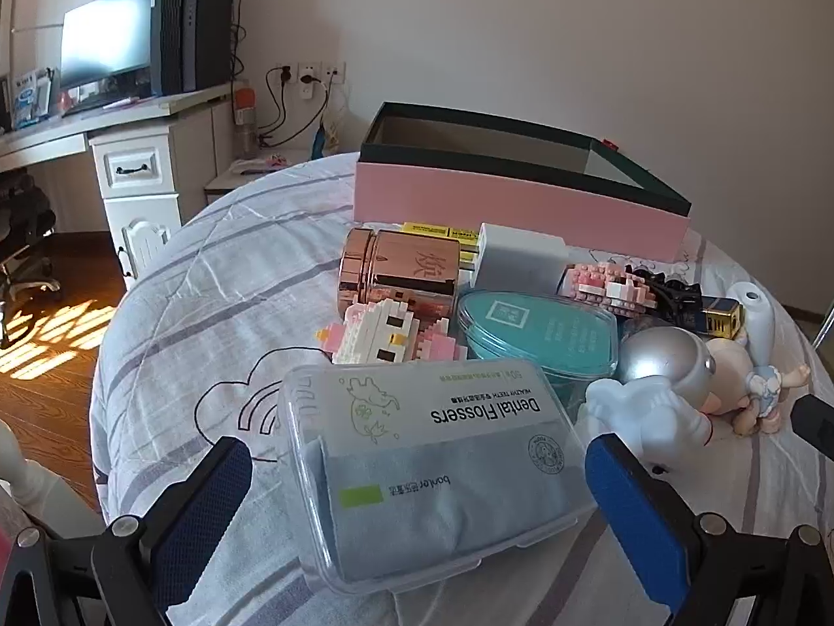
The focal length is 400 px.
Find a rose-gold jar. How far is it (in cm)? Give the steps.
Location: (415, 269)
Opposite edges: (340, 271), (456, 281)
Size in the image = sqrt((456 - 340)**2 + (281 - 271)**2) = 116 px
Actual size ~ 5.4 cm
Depth = focal length * actual size / size in the image = 400 * 5.4 / 116 = 18.6 cm
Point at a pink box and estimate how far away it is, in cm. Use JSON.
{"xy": [433, 166], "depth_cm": 26.9}
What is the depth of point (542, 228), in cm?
29.6
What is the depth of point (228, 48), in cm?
102.3
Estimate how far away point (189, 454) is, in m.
0.12
